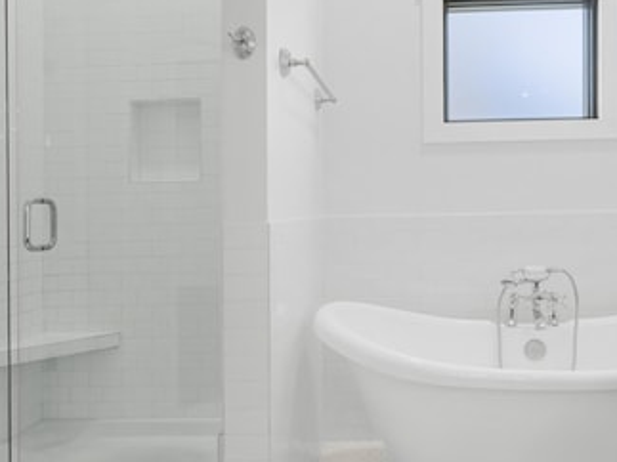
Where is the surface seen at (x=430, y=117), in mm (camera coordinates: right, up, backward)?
(517, 479, -2781)

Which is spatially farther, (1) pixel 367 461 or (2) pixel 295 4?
(1) pixel 367 461

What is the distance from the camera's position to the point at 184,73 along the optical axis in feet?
7.98

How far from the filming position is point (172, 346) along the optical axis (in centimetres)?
247

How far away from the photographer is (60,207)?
2465 mm

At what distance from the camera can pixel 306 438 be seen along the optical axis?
7.99 ft

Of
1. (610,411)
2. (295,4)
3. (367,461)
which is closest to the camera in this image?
(610,411)

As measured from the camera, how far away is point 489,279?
277cm

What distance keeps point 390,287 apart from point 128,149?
117 centimetres

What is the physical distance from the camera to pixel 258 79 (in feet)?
5.91

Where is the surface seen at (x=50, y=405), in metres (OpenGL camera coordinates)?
(-0.88, -0.60, -2.48)

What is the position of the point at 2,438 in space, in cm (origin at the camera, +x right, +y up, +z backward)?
(-97, -66, -231)

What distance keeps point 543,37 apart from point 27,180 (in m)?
2.12

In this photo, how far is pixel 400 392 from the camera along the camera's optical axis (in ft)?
6.27

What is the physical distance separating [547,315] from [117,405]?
1651mm

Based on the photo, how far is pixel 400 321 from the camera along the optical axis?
98.4 inches

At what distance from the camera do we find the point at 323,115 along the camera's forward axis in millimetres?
2848

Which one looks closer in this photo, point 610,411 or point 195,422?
point 610,411

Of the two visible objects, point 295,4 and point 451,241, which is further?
point 451,241

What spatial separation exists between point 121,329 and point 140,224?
395 mm

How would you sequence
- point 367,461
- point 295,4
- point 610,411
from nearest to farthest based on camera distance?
point 610,411 → point 295,4 → point 367,461

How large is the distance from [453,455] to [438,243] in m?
1.07

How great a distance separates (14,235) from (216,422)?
92 cm
